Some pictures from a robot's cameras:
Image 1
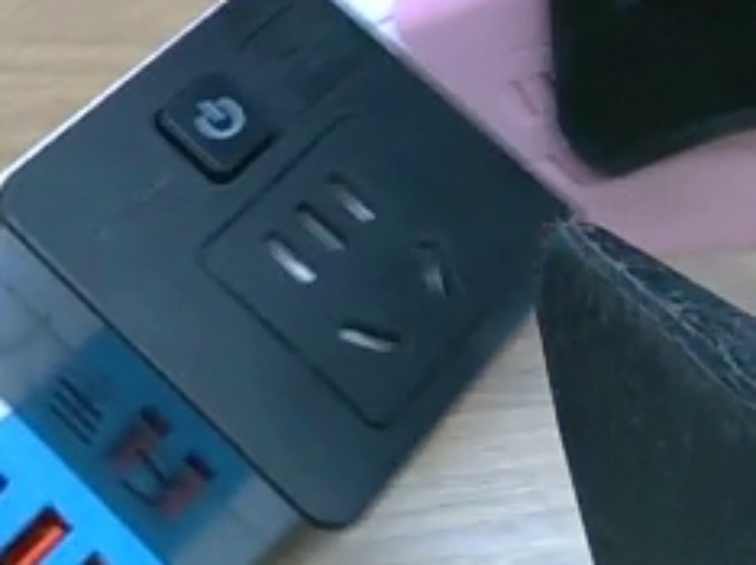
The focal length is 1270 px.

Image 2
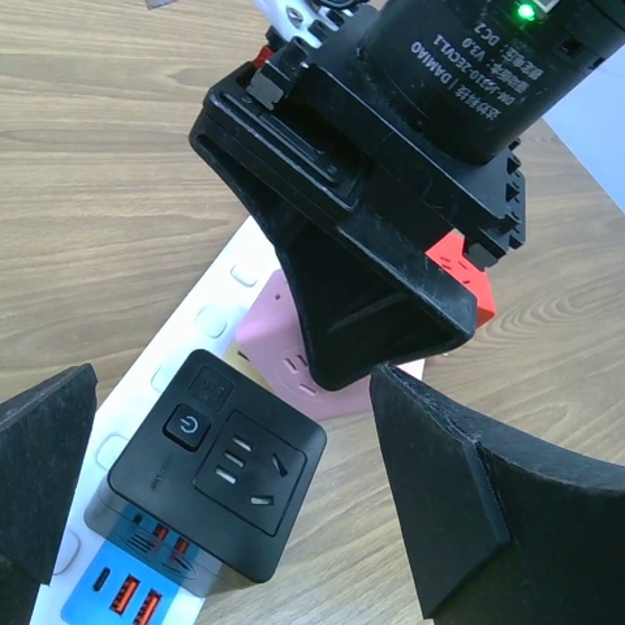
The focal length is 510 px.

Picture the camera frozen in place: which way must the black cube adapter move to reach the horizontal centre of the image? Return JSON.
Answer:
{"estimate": "right"}
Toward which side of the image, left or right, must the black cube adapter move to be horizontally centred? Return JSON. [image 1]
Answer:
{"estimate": "right"}
